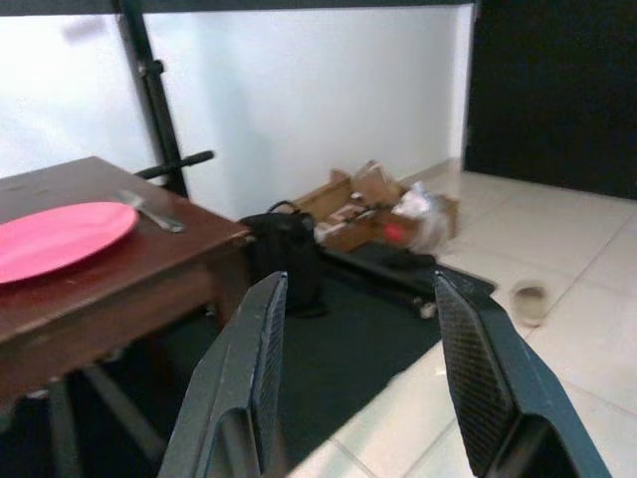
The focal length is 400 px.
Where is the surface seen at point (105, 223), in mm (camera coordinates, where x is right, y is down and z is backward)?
(-273, -13, -520)

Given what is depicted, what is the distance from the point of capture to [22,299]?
385 millimetres

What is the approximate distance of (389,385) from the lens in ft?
3.408

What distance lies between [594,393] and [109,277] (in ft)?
3.506

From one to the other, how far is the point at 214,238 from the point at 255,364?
406 millimetres

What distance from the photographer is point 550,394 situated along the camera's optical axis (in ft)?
0.224

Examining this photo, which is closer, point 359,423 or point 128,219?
point 128,219

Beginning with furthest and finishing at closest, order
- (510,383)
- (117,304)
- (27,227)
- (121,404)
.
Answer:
1. (121,404)
2. (27,227)
3. (117,304)
4. (510,383)

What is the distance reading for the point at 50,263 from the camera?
0.430m

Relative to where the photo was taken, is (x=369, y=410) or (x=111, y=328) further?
(x=369, y=410)

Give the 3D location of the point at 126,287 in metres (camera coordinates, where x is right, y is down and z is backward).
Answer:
(-0.186, 0.052, -0.396)

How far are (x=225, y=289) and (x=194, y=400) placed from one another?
42.5 centimetres

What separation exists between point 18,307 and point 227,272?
0.200m

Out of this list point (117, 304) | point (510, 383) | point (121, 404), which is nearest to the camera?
point (510, 383)

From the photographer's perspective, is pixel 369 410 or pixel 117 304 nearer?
pixel 117 304

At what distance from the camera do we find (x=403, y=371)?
1075 mm

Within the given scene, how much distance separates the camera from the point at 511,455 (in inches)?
2.75

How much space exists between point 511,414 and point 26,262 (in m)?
0.517

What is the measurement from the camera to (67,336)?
37.5cm

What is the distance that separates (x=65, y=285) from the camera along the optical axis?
0.404 metres

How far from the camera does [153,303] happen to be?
1.399ft

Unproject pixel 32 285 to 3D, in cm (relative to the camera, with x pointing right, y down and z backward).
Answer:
(-28.7, 5.2, -40.8)

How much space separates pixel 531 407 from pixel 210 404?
53 millimetres
